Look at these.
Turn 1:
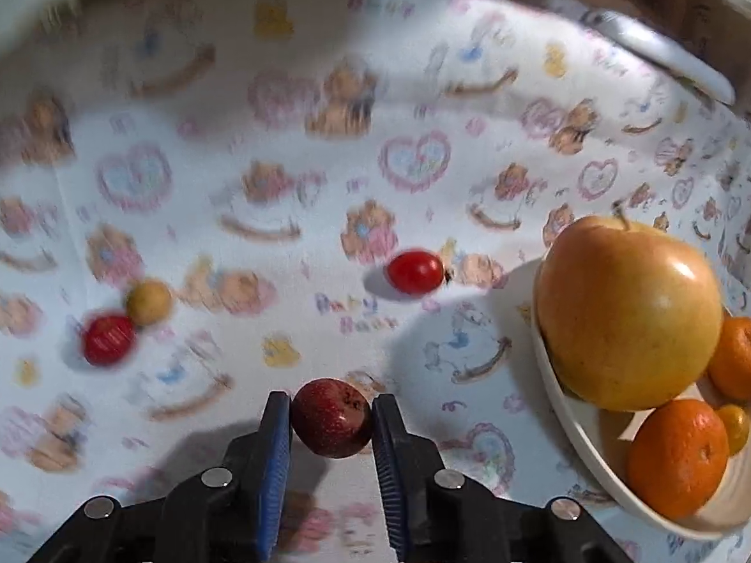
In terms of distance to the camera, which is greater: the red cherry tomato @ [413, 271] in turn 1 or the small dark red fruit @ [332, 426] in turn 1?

the red cherry tomato

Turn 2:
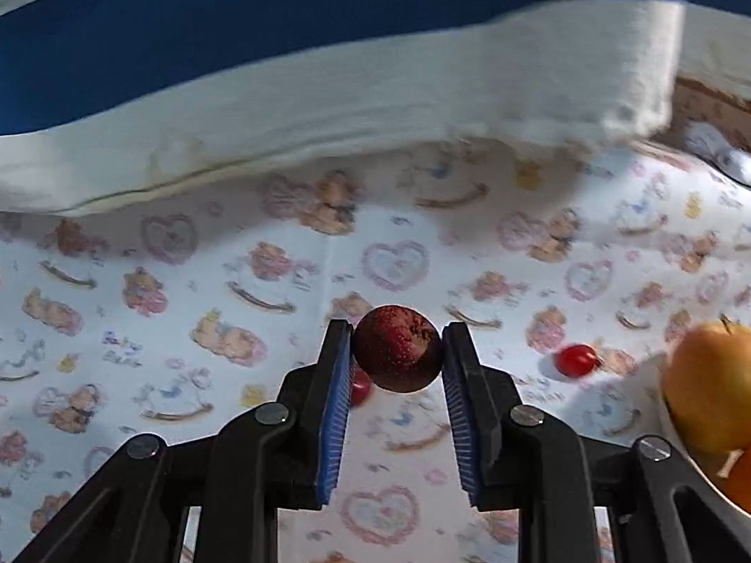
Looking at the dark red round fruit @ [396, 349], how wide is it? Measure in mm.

26 mm

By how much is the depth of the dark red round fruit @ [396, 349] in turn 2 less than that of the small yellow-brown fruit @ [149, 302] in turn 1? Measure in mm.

57 mm

